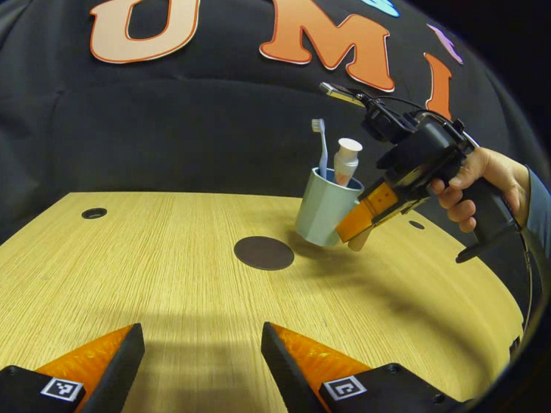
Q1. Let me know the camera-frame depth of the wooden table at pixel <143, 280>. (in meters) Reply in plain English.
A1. Measured from the camera, the wooden table at pixel <143, 280> is 0.261 m away.

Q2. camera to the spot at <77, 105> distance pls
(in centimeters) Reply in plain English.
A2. The spot at <77, 105> is at a depth of 36.3 cm.

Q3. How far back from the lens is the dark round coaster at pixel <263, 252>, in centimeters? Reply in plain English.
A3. The distance from the camera to the dark round coaster at pixel <263, 252> is 37.9 cm.

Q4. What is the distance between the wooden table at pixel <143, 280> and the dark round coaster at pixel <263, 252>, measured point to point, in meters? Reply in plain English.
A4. In the real scene, the wooden table at pixel <143, 280> and the dark round coaster at pixel <263, 252> are separated by 0.195 m, point to point.

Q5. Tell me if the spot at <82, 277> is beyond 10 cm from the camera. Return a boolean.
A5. true

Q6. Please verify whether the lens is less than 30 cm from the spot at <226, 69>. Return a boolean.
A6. false

